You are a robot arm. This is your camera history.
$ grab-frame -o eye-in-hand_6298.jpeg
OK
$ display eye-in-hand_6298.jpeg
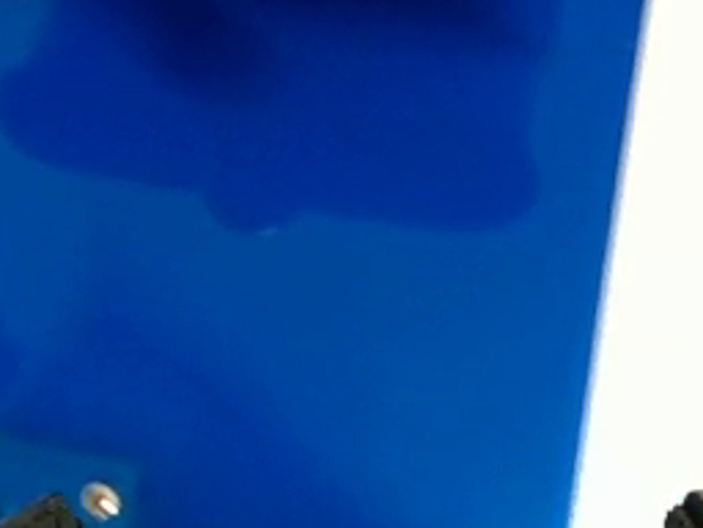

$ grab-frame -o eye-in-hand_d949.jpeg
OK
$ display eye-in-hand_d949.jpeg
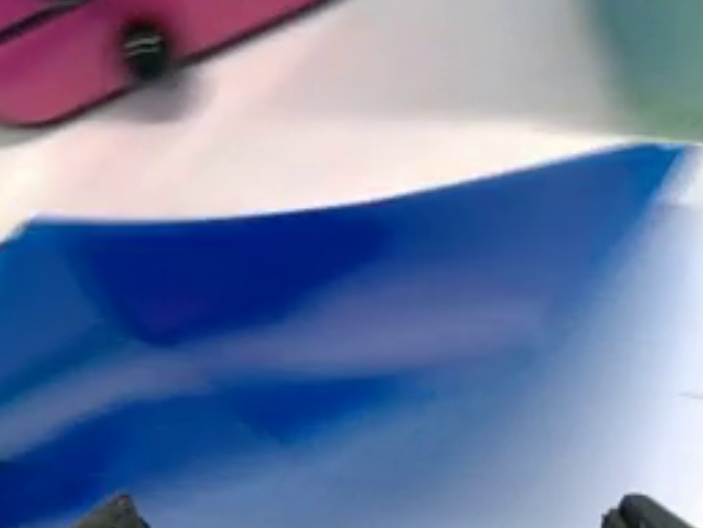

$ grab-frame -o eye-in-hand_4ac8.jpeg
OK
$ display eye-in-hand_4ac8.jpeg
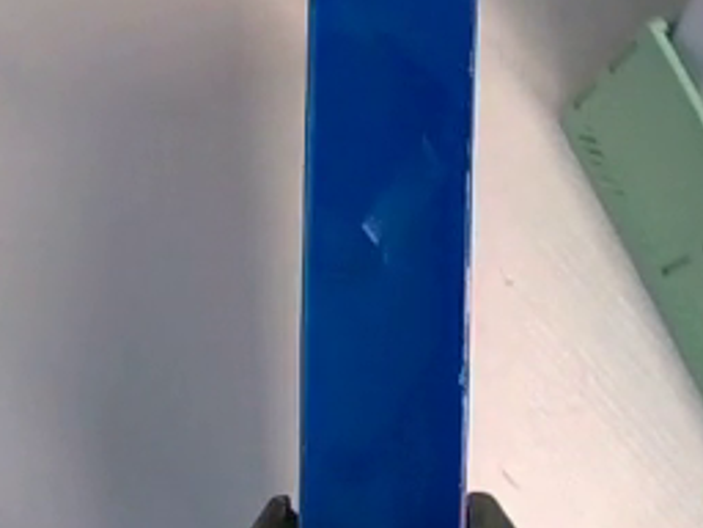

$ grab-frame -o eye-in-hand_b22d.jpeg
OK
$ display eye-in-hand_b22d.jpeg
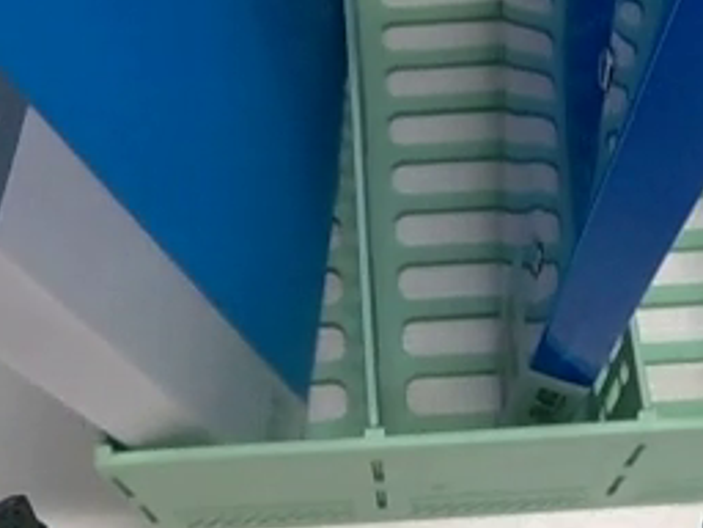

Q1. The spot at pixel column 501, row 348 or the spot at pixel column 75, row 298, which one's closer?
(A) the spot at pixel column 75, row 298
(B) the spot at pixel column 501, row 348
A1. (A) the spot at pixel column 75, row 298

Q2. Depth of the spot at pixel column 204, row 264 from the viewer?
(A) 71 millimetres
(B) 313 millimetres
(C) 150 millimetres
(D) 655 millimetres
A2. (B) 313 millimetres

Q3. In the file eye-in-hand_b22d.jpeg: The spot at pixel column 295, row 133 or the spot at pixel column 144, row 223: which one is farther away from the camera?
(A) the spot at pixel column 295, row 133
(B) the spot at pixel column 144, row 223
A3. (A) the spot at pixel column 295, row 133

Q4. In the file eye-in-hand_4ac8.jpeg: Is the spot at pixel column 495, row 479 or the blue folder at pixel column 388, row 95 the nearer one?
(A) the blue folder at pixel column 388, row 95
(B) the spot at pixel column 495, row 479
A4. (A) the blue folder at pixel column 388, row 95

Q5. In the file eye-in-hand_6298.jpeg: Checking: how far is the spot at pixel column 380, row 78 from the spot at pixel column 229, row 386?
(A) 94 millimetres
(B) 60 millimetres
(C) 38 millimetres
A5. (A) 94 millimetres

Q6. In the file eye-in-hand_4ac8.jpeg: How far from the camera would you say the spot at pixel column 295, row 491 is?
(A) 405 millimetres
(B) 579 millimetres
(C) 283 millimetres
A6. (A) 405 millimetres

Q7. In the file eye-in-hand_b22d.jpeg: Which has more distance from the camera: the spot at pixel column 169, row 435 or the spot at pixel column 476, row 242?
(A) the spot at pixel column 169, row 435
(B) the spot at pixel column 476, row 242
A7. (B) the spot at pixel column 476, row 242

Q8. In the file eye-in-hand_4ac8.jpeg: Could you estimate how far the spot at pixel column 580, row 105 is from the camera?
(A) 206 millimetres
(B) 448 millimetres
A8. (B) 448 millimetres

